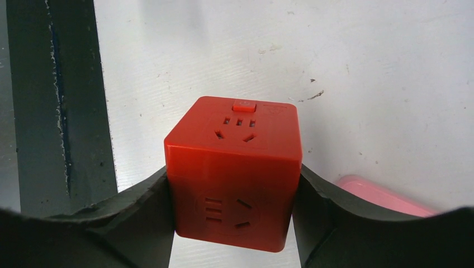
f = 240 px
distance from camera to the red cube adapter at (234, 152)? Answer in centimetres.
9.8 centimetres
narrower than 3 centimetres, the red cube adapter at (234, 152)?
no
